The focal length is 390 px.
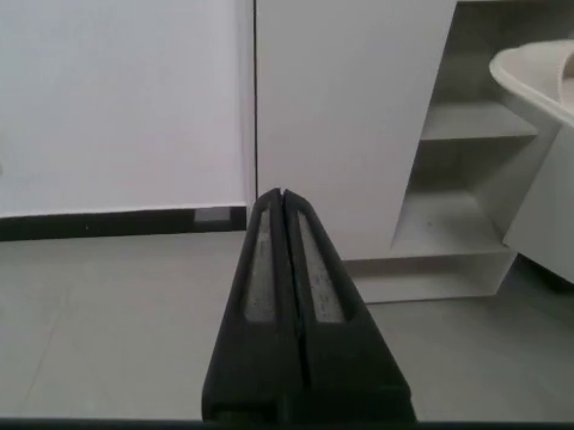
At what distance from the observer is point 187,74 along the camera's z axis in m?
0.69

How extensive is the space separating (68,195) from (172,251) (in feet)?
0.82

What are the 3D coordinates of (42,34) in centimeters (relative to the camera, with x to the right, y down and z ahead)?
(-41.7, -31.0, 62.1)

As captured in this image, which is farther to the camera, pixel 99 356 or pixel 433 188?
pixel 433 188

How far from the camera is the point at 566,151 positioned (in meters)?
0.60

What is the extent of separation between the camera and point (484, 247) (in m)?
0.74

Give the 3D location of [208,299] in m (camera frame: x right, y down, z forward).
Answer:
(-0.158, 0.167, 0.757)

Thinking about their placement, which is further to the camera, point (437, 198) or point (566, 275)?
point (437, 198)

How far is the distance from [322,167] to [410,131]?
0.430ft

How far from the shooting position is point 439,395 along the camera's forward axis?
0.66m

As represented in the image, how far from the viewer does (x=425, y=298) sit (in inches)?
32.08

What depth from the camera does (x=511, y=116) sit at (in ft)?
2.27

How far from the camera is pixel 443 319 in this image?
0.78 meters

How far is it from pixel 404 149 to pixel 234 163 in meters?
0.36

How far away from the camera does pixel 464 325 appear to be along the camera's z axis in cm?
77.8

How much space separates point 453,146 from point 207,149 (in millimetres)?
507

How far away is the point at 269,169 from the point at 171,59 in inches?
11.99

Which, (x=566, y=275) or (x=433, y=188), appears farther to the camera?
(x=433, y=188)

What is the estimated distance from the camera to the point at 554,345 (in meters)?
0.77

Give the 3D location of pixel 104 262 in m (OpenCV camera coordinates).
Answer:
(-0.394, 0.101, 0.799)

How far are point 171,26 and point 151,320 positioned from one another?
20.90 inches
